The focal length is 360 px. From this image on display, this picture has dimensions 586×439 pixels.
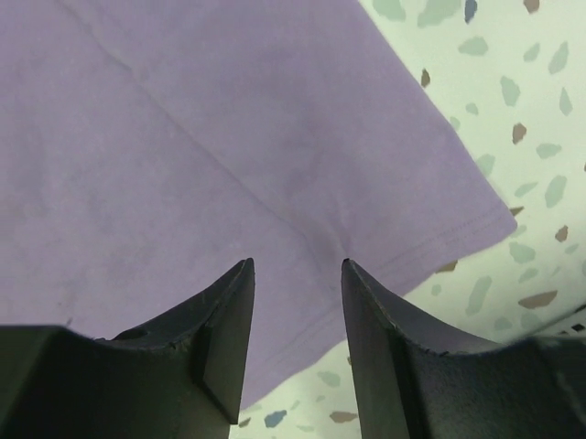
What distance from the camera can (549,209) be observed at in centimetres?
22.4

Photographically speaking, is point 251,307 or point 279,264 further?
point 279,264

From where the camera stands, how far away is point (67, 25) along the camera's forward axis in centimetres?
17.1

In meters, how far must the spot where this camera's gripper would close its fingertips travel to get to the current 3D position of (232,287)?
0.04

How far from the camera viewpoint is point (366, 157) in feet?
0.66

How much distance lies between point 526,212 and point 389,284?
0.10m

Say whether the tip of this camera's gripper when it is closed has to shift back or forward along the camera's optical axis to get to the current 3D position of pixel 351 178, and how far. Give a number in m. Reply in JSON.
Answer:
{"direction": "forward", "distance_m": 0.057}

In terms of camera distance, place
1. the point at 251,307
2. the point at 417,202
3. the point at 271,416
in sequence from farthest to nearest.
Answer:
the point at 271,416
the point at 417,202
the point at 251,307

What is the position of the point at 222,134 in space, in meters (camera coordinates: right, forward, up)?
(-0.042, 0.194, 0.049)

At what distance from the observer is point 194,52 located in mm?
179

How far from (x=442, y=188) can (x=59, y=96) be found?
8.35 inches

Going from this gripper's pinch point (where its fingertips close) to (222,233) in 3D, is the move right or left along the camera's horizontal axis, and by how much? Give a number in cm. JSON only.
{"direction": "left", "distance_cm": 4.5}

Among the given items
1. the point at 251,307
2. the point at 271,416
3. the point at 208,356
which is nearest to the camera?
the point at 208,356

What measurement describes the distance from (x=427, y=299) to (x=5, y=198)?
26.4 cm

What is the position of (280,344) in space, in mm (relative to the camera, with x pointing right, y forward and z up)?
(-14, 248, -82)

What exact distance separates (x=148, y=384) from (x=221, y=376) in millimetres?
38

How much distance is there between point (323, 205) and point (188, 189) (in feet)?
0.26

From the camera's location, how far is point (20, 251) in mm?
212

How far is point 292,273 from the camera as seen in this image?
0.23 metres

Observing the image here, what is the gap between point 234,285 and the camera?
112 mm

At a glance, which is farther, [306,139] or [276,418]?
[276,418]

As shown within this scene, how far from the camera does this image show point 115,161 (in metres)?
0.20

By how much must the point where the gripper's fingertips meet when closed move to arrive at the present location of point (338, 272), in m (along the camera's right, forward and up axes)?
(0.026, 0.081, -0.012)

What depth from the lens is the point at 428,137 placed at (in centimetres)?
20.0

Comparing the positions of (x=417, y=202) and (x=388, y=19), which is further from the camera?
(x=417, y=202)

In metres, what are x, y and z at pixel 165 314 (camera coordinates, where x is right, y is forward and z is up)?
(-0.034, 0.091, -0.022)

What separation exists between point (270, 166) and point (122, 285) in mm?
121
